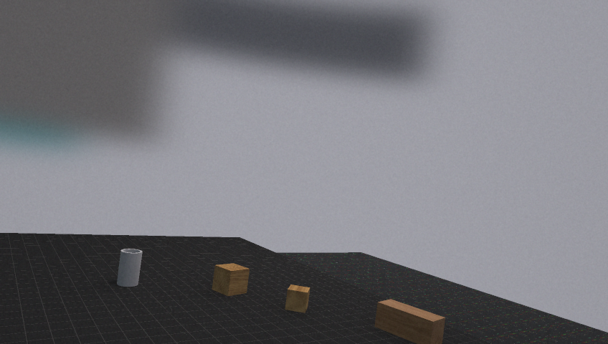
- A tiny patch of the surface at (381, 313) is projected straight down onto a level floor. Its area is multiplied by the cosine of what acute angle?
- Roughly 90 degrees
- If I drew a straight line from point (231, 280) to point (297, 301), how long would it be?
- Roughly 128 millimeters
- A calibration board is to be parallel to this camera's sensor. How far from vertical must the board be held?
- Roughly 0 degrees
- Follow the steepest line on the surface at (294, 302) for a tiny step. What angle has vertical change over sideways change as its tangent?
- Roughly 90 degrees
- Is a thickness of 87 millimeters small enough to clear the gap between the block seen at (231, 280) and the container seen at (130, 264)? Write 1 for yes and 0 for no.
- 1
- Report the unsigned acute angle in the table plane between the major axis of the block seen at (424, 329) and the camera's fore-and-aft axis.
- Roughly 46 degrees
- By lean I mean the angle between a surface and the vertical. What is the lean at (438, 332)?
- Roughly 0 degrees
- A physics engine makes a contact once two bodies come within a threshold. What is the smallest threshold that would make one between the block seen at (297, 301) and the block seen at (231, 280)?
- Roughly 87 millimeters
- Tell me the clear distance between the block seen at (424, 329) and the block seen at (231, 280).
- Roughly 245 millimeters
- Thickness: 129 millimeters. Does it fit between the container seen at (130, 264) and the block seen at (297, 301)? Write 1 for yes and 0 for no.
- 1
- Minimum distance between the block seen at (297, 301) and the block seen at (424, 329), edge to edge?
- Roughly 118 millimeters
